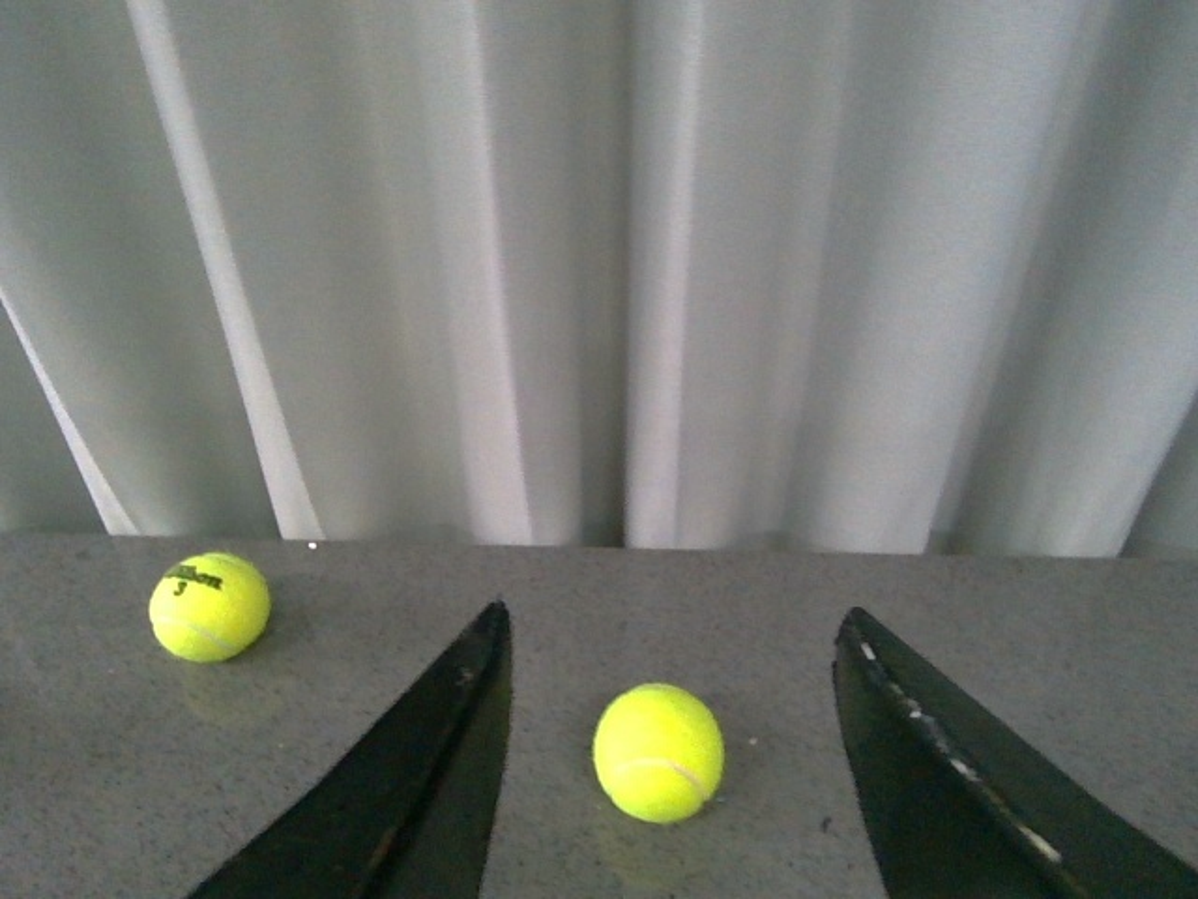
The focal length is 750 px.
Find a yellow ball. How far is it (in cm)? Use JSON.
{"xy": [656, 751], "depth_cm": 36.0}
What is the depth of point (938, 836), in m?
0.075
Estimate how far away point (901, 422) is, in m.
0.522
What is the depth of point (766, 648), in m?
0.499
